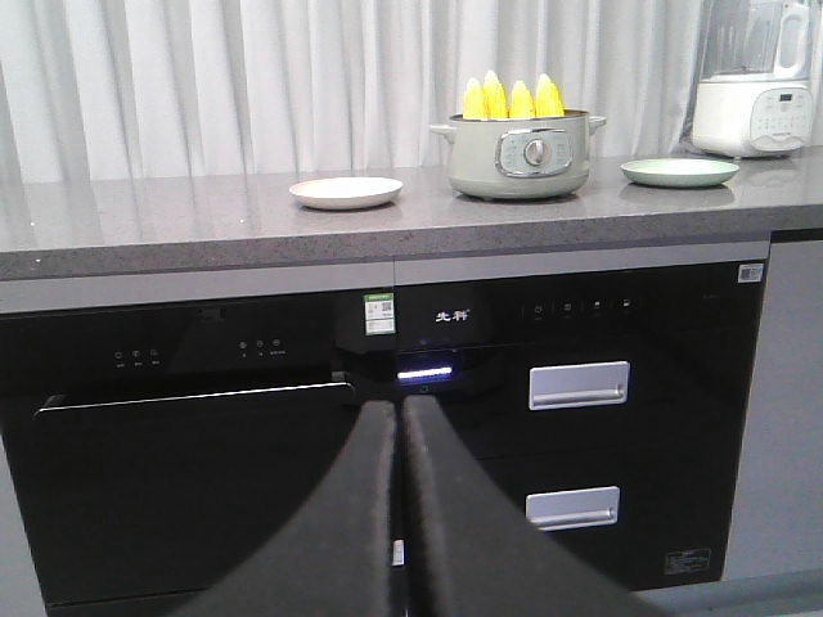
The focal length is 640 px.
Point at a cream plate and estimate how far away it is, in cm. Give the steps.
Pixel: (336, 199)
Edges: (293, 195), (399, 190)
Apparent size = sqrt((399 - 293)**2 + (195 - 190)**2) = 106 px
True size ~ 17.4 cm
Depth = focal length * true size / apparent size = 640 * 17.4 / 106 = 105.1 cm
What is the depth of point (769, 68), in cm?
141.8
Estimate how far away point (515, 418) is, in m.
1.05
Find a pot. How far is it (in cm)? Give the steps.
Pixel: (504, 157)
Edges: (449, 158), (588, 152)
Apparent size = sqrt((588 - 449)**2 + (158 - 152)**2) = 139 px
True size ~ 22.7 cm
Depth = focal length * true size / apparent size = 640 * 22.7 / 139 = 104.5 cm
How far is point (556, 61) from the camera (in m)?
1.50
